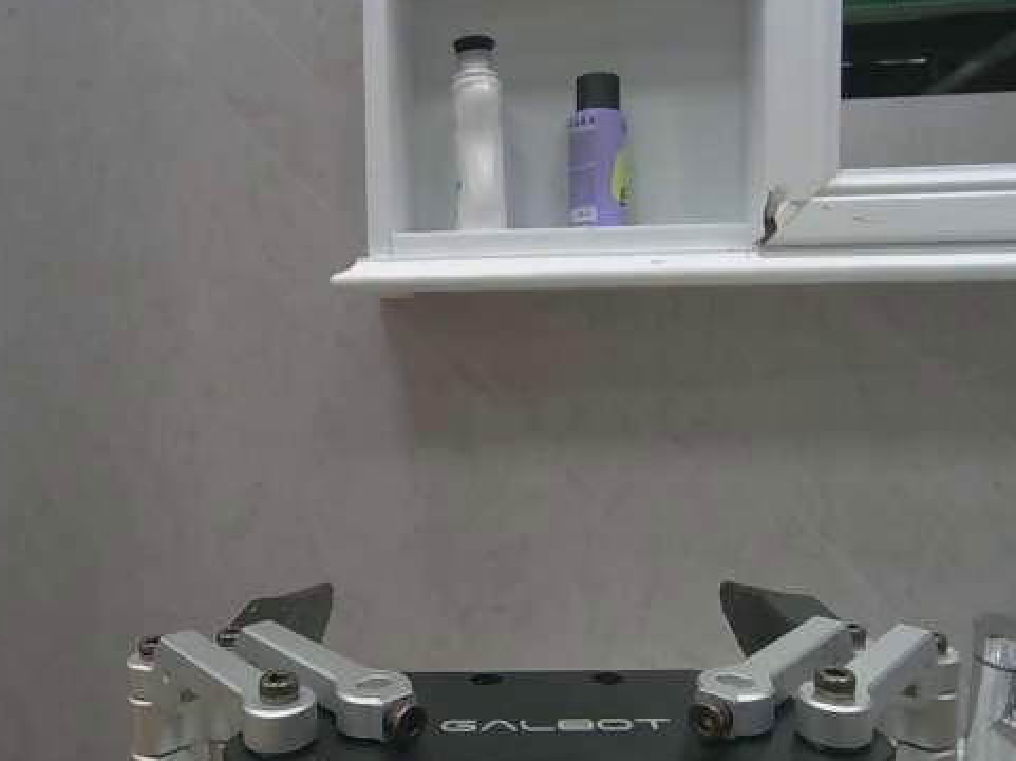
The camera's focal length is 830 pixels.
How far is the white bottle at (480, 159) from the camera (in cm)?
62.2
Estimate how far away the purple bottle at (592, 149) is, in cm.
63.4
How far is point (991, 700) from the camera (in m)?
0.584
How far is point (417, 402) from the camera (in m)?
0.717
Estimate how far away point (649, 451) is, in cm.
69.2
